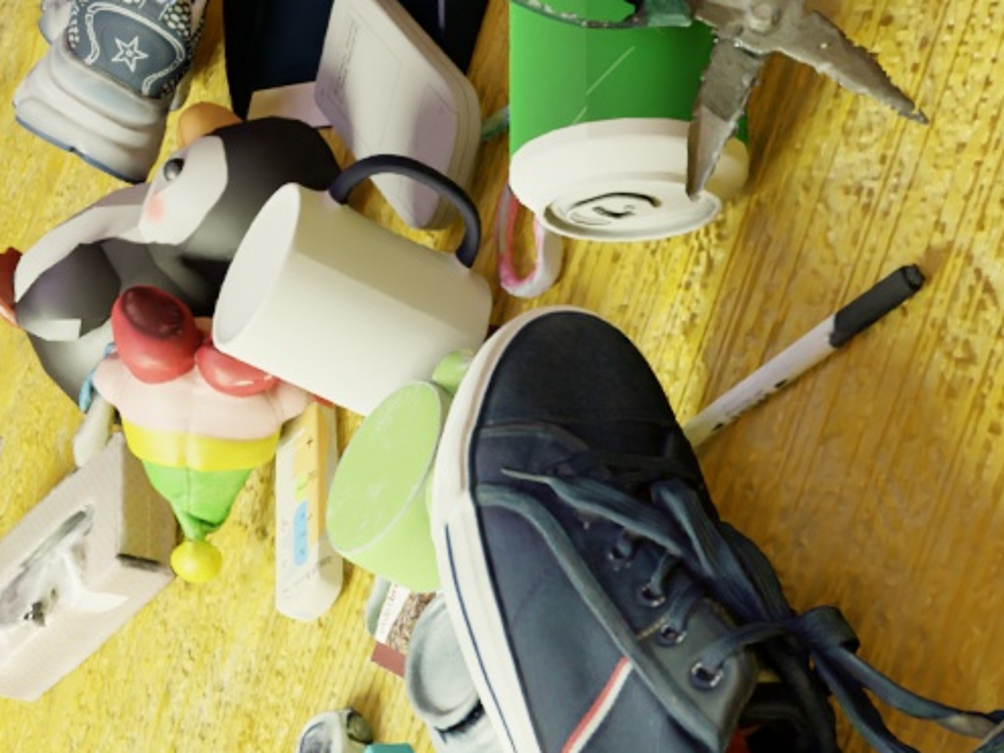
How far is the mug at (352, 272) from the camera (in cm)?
81.1
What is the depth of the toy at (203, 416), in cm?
91.2
